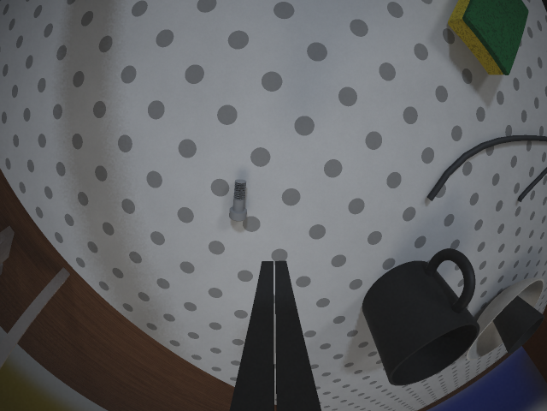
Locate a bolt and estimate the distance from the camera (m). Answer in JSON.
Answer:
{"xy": [238, 201], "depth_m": 0.162}

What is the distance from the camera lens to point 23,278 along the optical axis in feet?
3.402

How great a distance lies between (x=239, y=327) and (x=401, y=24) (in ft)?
0.992

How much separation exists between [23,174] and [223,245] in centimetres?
22.9

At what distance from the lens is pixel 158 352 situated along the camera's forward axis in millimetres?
1245

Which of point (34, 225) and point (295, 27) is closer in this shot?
point (295, 27)

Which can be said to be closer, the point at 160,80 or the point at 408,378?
the point at 160,80

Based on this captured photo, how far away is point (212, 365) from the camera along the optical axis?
0.263 metres

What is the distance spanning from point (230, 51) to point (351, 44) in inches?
3.11

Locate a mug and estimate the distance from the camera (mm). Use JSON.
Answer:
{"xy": [420, 318], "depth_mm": 146}

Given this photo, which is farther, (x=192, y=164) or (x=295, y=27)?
(x=192, y=164)

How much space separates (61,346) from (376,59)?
2.781m

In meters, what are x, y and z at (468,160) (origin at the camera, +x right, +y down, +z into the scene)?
(0.171, -0.039, 0.162)

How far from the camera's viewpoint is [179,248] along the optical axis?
188 mm

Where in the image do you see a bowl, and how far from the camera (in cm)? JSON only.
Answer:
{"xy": [495, 307], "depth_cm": 21.4}

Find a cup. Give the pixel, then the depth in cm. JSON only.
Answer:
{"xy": [514, 323], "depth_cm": 19.6}

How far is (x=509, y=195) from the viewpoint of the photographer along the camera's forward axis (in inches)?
6.97

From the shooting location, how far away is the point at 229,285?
0.671 ft

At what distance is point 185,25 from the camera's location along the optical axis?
0.122 metres

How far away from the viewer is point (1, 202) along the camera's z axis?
0.801m

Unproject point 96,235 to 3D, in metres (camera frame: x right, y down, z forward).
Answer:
(-0.164, 0.027, 0.182)
